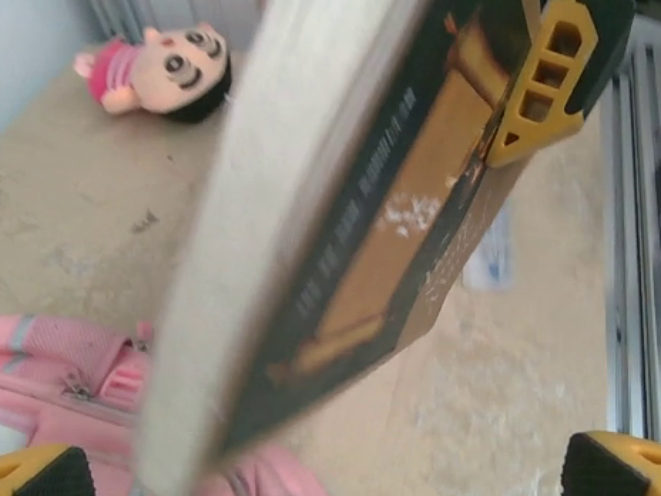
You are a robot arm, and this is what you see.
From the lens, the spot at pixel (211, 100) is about 0.64 meters away.
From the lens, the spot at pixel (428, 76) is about 0.13 meters away.
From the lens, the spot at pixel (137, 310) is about 0.49 meters away.
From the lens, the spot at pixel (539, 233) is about 0.51 meters away.
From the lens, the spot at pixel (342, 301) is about 0.15 meters away.
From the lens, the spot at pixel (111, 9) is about 0.84 meters away.
